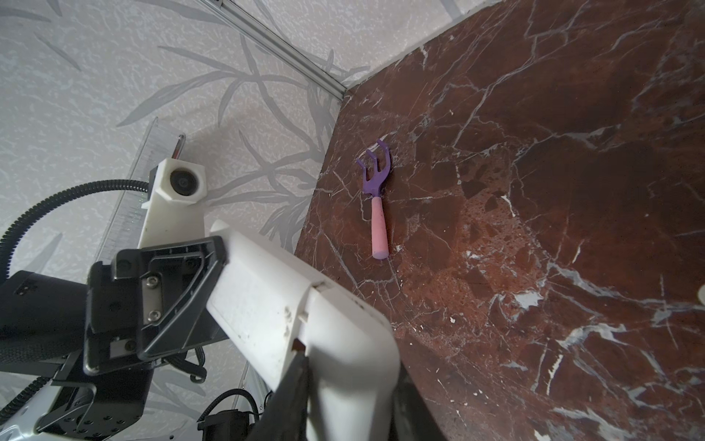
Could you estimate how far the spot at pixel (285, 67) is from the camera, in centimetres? The depth is 69.5 cm.
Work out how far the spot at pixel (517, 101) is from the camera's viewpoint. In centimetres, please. The depth is 29.0 cm.
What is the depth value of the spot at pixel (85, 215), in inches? Its depth is about 20.6 in.
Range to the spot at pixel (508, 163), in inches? It's about 10.9 in away.
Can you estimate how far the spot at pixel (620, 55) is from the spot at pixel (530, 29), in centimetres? approx 11.2 cm
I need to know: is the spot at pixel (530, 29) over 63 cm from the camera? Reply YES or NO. NO
